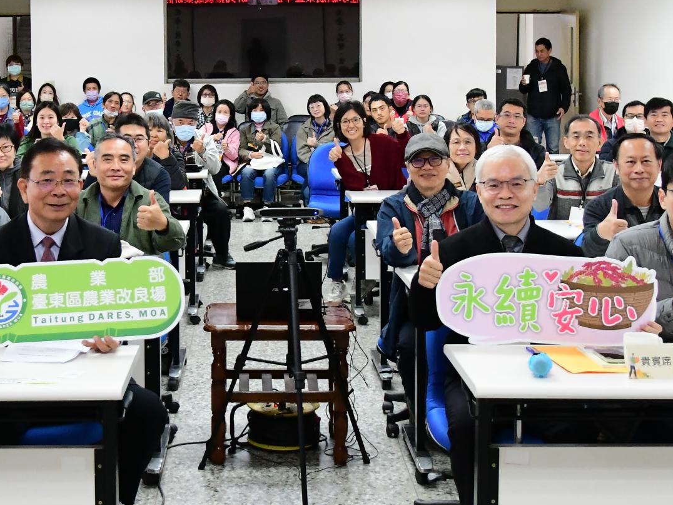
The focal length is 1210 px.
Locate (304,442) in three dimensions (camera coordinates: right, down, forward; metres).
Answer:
(-0.11, 0.65, 4.19)

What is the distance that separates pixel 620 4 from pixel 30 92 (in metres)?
7.18

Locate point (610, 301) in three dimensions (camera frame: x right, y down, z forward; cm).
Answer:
(69, 12, 319)

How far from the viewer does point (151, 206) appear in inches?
174

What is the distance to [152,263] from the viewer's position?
3.11 m

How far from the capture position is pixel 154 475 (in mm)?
4121

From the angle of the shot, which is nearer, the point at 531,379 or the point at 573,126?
the point at 531,379

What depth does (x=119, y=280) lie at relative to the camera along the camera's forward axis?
307 centimetres

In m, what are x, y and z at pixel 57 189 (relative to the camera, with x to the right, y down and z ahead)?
(-0.82, -0.18, 3.51)

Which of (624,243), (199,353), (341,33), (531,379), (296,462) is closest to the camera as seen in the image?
(531,379)

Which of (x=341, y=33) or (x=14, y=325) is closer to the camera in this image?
(x=14, y=325)

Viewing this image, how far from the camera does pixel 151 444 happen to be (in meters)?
3.44

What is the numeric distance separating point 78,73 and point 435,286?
38.4ft

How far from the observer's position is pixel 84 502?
2952 millimetres

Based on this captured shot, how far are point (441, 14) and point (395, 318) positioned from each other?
35.9ft

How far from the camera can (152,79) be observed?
47.9 ft

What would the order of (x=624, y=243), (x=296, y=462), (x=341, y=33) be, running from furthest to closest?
(x=341, y=33), (x=296, y=462), (x=624, y=243)

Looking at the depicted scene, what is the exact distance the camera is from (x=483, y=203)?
12.1 feet

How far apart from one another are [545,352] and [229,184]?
768 cm

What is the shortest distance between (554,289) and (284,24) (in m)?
12.0

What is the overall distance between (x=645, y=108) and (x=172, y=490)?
5247 millimetres

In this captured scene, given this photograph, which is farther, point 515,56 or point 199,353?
point 515,56

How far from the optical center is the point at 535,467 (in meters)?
3.02
